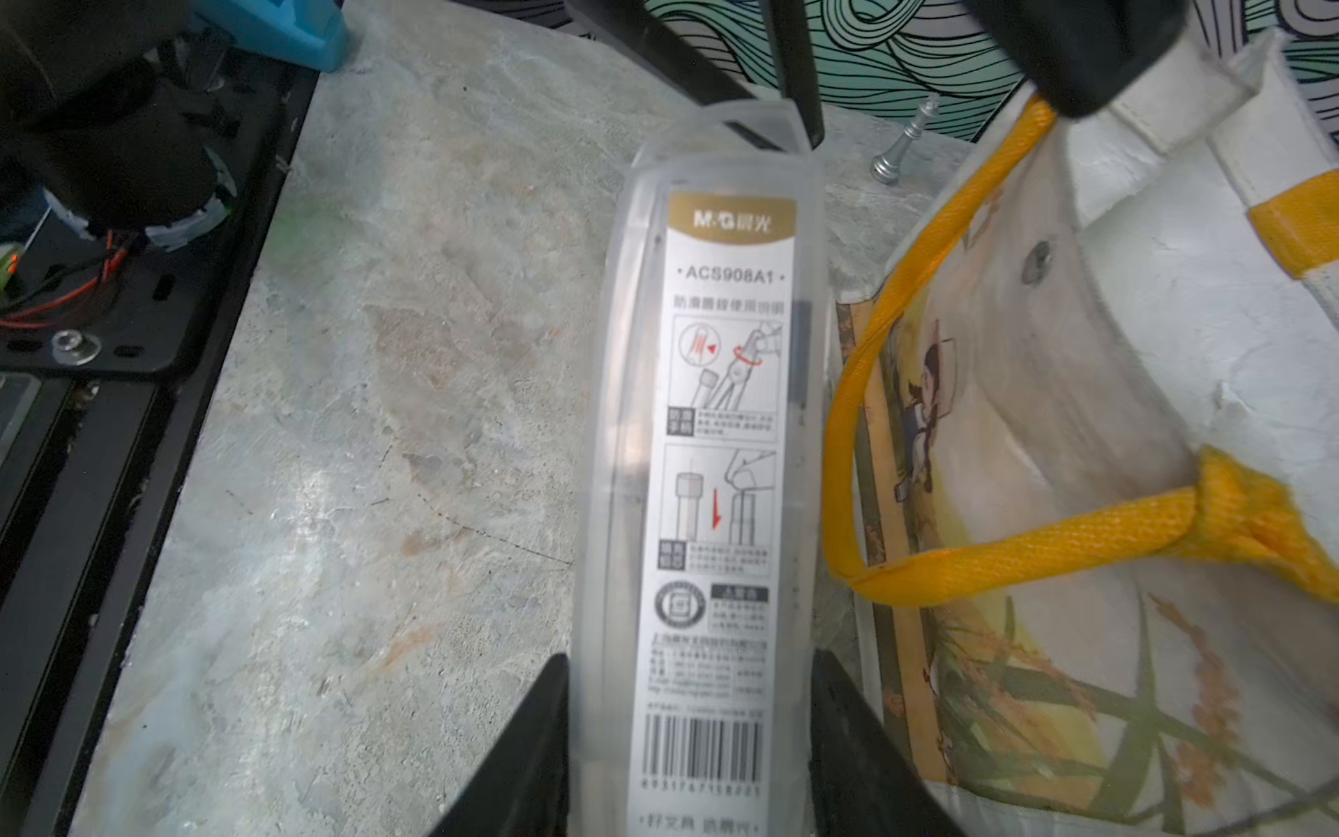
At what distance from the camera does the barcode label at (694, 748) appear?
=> ~0.067 m
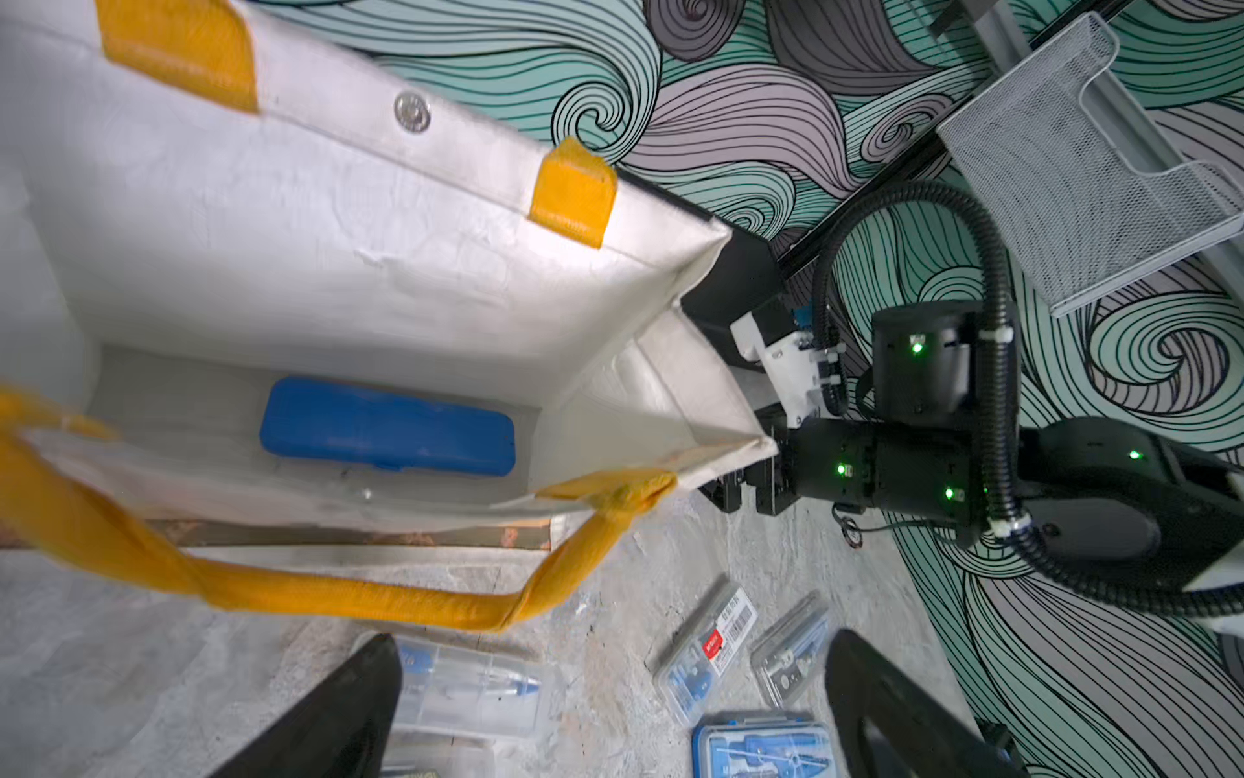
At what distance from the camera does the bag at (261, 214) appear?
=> ~0.172 m
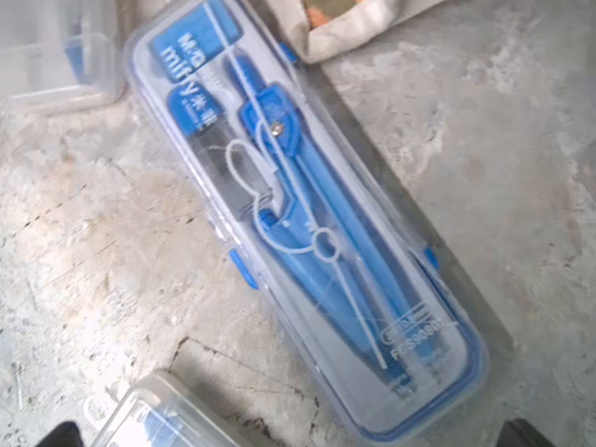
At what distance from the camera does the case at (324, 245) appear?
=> ~0.155 m
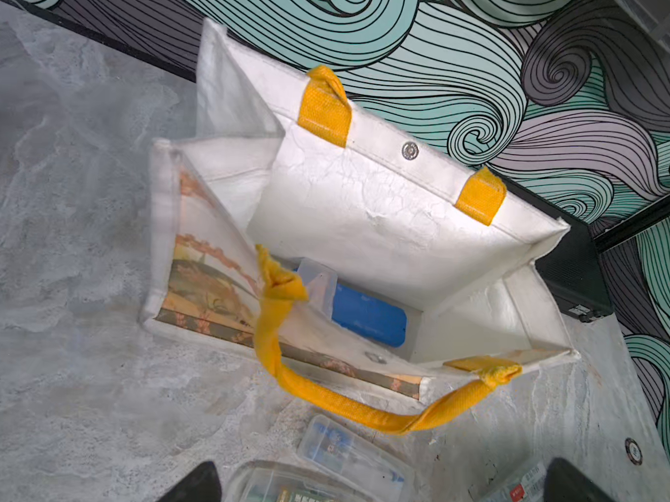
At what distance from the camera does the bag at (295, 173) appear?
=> ~0.265 m
